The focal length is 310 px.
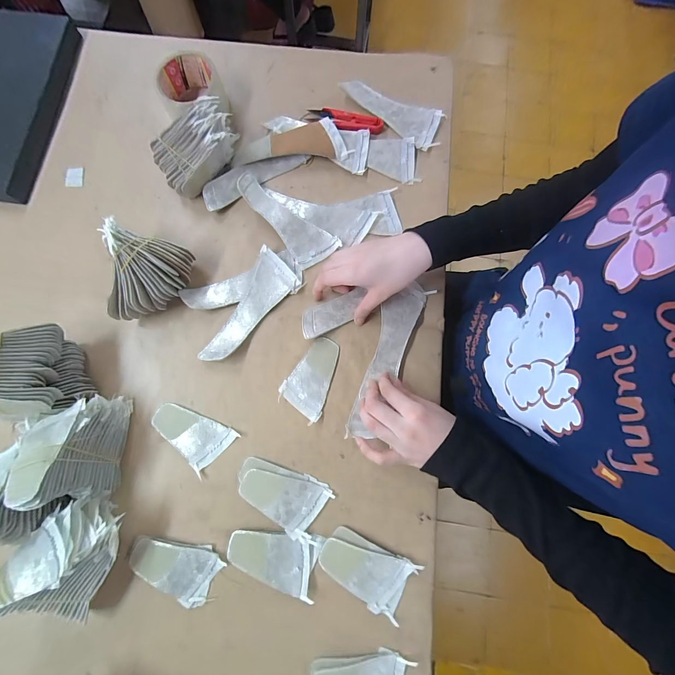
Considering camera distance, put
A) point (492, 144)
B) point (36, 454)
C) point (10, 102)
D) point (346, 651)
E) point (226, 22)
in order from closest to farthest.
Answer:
point (36, 454) → point (346, 651) → point (10, 102) → point (226, 22) → point (492, 144)

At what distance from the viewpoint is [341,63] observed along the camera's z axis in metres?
0.47

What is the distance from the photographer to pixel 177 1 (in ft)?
2.23

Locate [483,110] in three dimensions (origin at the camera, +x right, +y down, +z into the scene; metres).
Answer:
(0.643, -1.001, 1.366)

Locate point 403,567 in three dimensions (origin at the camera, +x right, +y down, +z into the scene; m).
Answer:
(0.072, 0.253, 0.341)

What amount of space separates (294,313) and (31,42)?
58.2cm

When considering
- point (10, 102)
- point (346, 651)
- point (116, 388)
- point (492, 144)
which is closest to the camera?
point (346, 651)

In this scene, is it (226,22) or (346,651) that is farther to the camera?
(226,22)

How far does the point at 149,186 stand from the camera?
455mm

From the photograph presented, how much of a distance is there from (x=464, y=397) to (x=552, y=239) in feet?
0.67

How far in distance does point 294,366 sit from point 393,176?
0.31 metres

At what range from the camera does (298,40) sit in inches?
47.90

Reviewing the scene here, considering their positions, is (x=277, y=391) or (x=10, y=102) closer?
(x=277, y=391)

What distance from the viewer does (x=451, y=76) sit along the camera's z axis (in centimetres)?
47.6

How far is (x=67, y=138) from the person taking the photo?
44.5 cm

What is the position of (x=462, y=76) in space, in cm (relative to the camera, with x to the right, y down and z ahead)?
(55.0, -115.1, 136.6)

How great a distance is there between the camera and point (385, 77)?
0.48 m

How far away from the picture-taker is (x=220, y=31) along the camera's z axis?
794mm

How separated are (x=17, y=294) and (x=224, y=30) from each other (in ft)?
2.73

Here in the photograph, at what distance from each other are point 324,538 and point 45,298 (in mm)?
465

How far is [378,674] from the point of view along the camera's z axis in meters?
0.32

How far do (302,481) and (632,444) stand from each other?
298 millimetres
